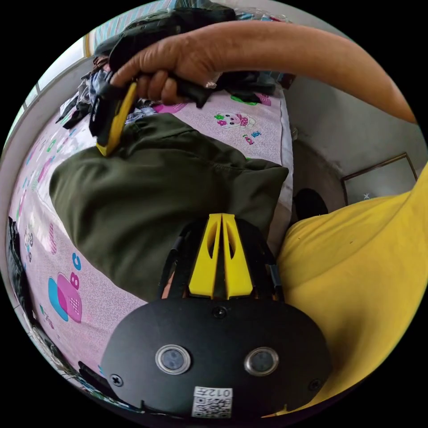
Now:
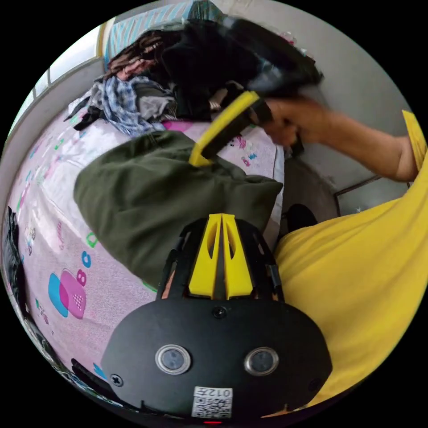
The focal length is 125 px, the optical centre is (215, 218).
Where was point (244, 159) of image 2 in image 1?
[246, 137]
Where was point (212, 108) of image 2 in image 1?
[207, 86]
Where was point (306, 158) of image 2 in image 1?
[311, 141]
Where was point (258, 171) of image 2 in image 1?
[263, 150]
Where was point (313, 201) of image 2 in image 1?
[320, 186]
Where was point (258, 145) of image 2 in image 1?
[261, 122]
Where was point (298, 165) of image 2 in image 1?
[303, 149]
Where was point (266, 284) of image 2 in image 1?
on the gripper
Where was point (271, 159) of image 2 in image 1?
[277, 137]
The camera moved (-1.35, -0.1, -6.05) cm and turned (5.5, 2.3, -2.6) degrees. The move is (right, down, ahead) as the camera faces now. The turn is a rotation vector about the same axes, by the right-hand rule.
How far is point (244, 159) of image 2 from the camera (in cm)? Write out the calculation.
In image 1: (246, 137)
Lens distortion: too large to triangulate
Depth by eye: about 44.4 cm
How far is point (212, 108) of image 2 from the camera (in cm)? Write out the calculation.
In image 1: (207, 86)
Lens distortion: too large to triangulate
Depth by eye: about 49.5 cm
